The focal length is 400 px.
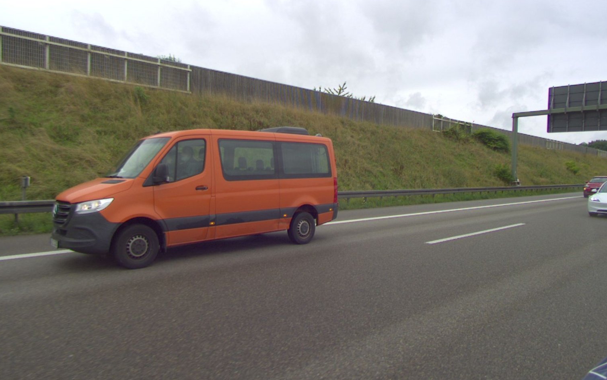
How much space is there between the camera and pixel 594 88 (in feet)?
123

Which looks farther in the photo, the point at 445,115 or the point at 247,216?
the point at 445,115

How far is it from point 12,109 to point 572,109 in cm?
4332

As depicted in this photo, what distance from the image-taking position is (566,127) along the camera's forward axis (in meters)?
39.2

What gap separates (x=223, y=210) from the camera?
730 centimetres

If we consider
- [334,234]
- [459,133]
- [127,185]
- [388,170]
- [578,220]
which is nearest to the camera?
[127,185]

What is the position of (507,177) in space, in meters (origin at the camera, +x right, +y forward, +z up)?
(20.47, 41.41, 1.21)

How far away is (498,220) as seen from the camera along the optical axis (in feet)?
44.3

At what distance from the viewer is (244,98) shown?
2925 centimetres

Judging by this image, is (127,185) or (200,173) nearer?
(127,185)

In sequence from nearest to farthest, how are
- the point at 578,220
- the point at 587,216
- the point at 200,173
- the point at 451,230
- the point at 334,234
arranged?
the point at 200,173 → the point at 334,234 → the point at 451,230 → the point at 578,220 → the point at 587,216

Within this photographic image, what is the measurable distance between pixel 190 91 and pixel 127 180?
66.7 ft

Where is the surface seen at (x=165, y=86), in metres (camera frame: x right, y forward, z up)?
(-8.71, 24.54, 6.24)

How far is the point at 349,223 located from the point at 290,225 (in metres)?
4.28

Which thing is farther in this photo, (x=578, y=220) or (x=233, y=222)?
(x=578, y=220)

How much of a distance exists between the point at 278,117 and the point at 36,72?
14.9 metres

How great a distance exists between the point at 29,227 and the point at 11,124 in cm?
756

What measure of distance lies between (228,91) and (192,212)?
74.7ft

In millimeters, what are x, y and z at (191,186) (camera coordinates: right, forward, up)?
(-1949, 6824, 54)

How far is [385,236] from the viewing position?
9851mm

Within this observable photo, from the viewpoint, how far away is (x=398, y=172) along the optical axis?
30.0 meters

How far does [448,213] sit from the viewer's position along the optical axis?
1611 cm

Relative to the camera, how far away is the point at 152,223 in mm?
6600
